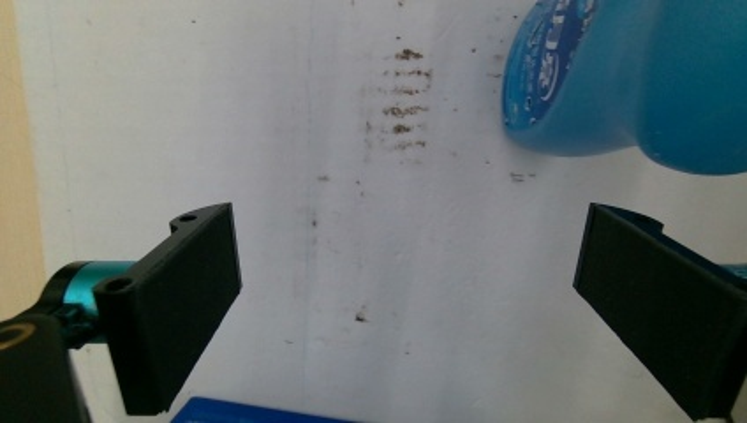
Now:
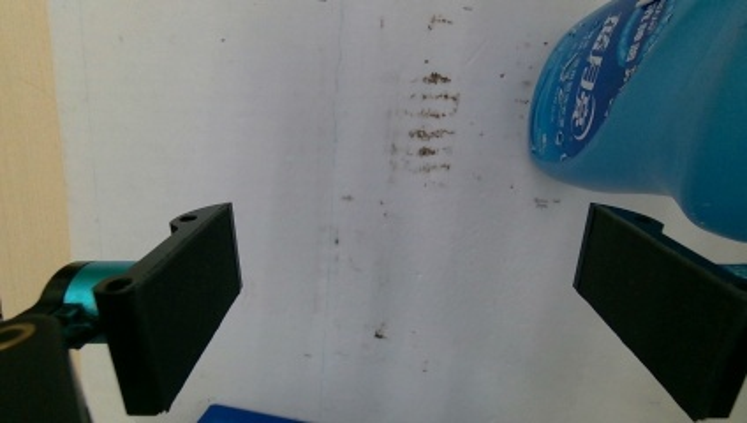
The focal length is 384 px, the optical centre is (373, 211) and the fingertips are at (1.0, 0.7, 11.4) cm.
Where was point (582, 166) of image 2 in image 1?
[550, 126]
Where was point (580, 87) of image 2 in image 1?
[545, 48]
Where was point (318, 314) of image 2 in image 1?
[297, 299]
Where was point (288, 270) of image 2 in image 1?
[266, 255]
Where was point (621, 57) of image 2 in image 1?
[580, 9]
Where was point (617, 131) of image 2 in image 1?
[579, 82]
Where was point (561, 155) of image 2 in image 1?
[530, 120]
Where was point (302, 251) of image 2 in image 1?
[279, 234]
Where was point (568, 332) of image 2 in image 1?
[548, 308]
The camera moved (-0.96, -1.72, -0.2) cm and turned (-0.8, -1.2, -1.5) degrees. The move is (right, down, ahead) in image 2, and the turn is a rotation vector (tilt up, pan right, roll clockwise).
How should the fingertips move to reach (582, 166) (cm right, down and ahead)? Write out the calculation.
In image 1: (550, 126)
Lens distortion: small
Corrected for the turn = (550, 126) rotated by (0.8, 1.2, 1.5) degrees = (563, 124)
Shift in y = 124 - 166 = -42 px
Pixels from centre = 124 - 211 = -87 px
Depth = (focal length × move down - pixels from centre × move ahead) / shift = (384 × (-1.72) - (-87) × (-0.2)) / (-42) = (-660.48 - 17.4) / (-42) = -677.88 / (-42) = 16.1 cm
Right of the camera = (x - centre x) × depth / focal length = (582 - 373) × 16.1 / 384 = 8.8 cm
Down from the camera = (y - centre y) × depth / focal length = (166 - 211) × 16.1 / 384 = -1.9 cm
Offset = (right, down, depth) - fingertips = (8.8, -1.9, 16.1) - (1.0, 0.7, 11.4) = (7.8, -2.6, 4.7) cm
Is that point where the fingertips would close? no
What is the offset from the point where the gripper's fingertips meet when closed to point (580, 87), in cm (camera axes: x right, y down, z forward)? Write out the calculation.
In image 1: (545, 48)
Lens distortion: small
Corrected for the turn = (545, 48) rotated by (0.8, 1.2, 1.5) degrees = (560, 45)
Shift in y = 45 - 87 = -42 px
Pixels from centre = 45 - 211 = -166 px
Depth = (focal length × move down - pixels from centre × move ahead) / shift = (384 × (-1.72) - (-166) × (-0.2)) / (-42) = (-660.48 - 33.2) / (-42) = -693.68 / (-42) = 16.5 cm
Right of the camera = (x - centre x) × depth / focal length = (580 - 373) × 16.5 / 384 = 8.9 cm
Down from the camera = (y - centre y) × depth / focal length = (87 - 211) × 16.5 / 384 = -5.3 cm
Offset = (right, down, depth) - fingertips = (8.9, -5.3, 16.5) - (1.0, 0.7, 11.4) = (7.9, -6.0, 5.1) cm
Is that point where the fingertips would close? no
